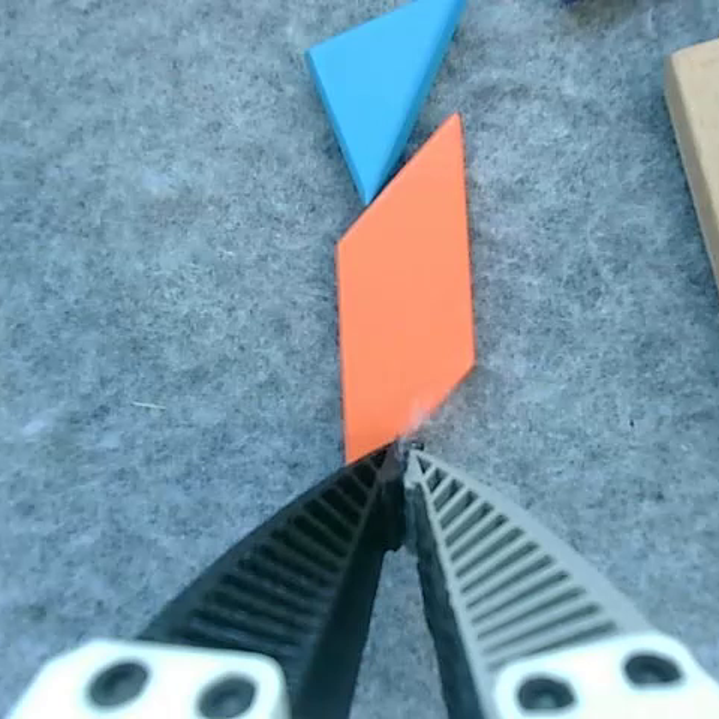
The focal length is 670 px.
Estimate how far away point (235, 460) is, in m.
0.134
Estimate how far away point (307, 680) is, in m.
0.074
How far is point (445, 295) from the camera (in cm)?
12.4
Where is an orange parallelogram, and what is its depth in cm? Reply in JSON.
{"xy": [405, 294], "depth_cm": 12.4}
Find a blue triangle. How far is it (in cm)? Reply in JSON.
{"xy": [384, 74], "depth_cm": 12.9}
